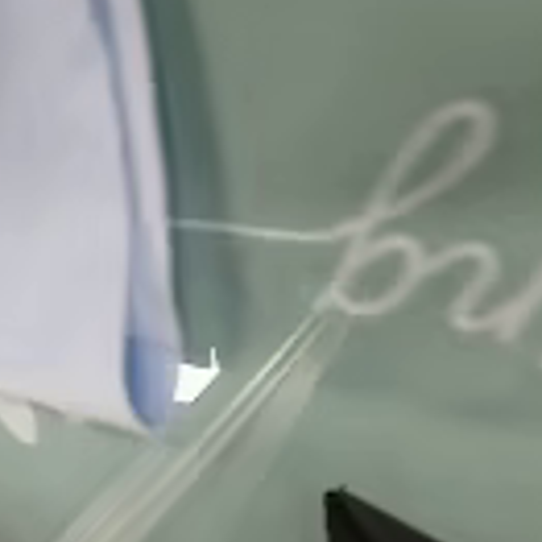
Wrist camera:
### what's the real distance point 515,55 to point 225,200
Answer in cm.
5.7 cm

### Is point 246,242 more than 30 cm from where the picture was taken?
no

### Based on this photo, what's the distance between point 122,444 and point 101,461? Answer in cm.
1.0 cm

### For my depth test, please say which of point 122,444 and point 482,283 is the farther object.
point 122,444

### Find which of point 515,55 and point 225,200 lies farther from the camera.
point 225,200

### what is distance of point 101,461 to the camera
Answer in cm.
23.0 cm

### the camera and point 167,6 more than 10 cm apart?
yes

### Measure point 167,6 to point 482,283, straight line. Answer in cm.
7.1 cm

